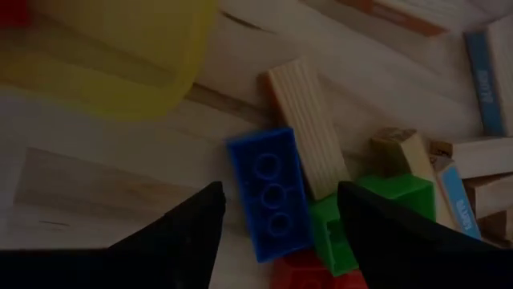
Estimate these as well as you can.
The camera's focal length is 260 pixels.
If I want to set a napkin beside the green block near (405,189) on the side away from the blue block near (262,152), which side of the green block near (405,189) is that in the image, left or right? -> right
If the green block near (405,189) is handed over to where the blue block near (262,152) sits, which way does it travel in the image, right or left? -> left
